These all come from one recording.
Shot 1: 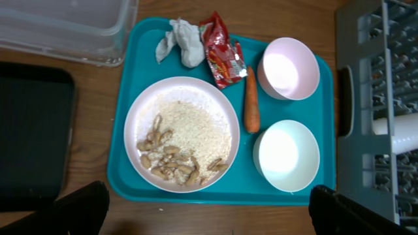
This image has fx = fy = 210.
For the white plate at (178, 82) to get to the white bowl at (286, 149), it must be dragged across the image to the right.
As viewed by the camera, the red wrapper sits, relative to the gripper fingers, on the right.
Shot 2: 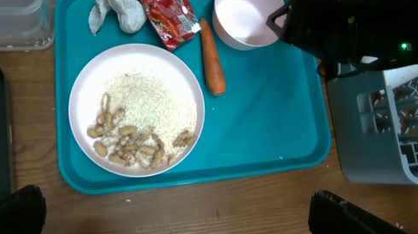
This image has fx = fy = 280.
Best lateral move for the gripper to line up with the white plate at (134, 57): left.
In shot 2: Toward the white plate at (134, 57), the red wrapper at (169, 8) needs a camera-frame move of 4.9 centimetres to the left, 7.8 centimetres down and 2.2 centimetres back.
